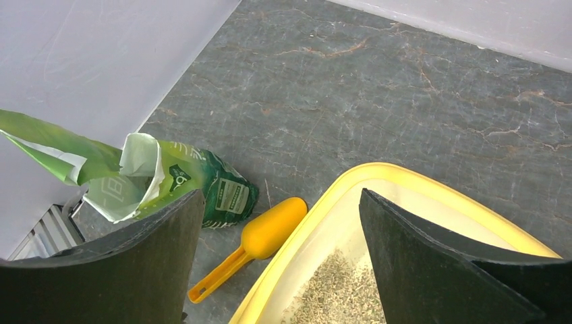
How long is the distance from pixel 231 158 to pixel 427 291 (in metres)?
0.49

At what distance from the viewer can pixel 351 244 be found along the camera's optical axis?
1.374 ft

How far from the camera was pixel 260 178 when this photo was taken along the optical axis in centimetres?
51.1

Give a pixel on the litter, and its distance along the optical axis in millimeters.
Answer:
(330, 290), 406 millimeters

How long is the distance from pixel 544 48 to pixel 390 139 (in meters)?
0.24

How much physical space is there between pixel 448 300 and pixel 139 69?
750 mm

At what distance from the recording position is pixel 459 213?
28.8 cm

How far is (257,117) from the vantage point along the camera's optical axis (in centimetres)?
55.9

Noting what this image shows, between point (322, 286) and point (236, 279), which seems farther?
point (236, 279)

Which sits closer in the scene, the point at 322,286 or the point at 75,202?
the point at 322,286

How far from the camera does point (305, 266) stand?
425 mm

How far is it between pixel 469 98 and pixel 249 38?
44.9cm

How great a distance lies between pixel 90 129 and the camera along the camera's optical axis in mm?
656

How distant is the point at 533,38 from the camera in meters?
0.40

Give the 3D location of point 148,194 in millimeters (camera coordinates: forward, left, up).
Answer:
(294, 138, -32)

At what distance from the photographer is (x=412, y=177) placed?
0.31m

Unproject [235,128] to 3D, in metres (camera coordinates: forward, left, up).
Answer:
(0.569, 0.097, 0.066)

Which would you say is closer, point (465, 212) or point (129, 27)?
point (465, 212)
